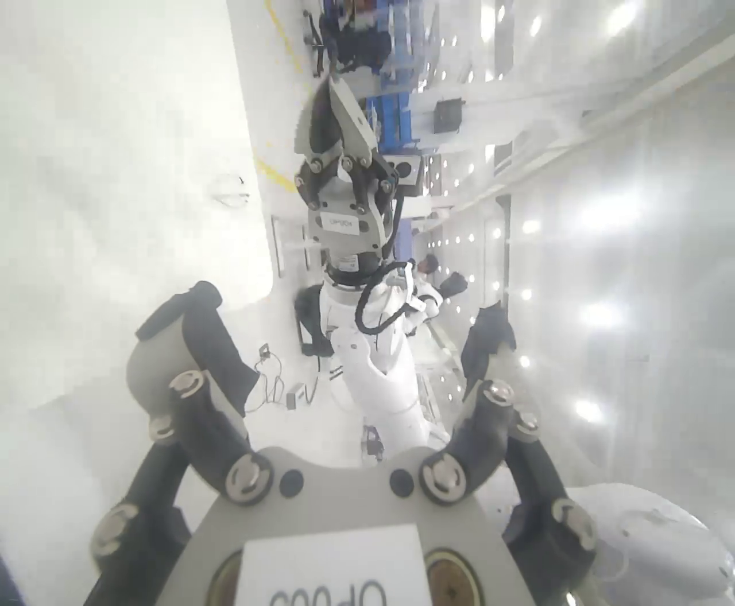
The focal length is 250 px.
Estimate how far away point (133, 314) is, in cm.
24.7
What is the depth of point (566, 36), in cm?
422.7
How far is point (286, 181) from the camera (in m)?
2.33
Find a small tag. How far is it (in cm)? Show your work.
Pixel: (343, 224)
Endpoints: (321, 220), (359, 226)
Apparent size = √((359 - 321)² + (226 - 220)²) = 38 px
True size ≈ 3.3 cm
Distance from the camera = focal length · true size / apparent size = 250 · 3.3 / 38 = 21.7 cm
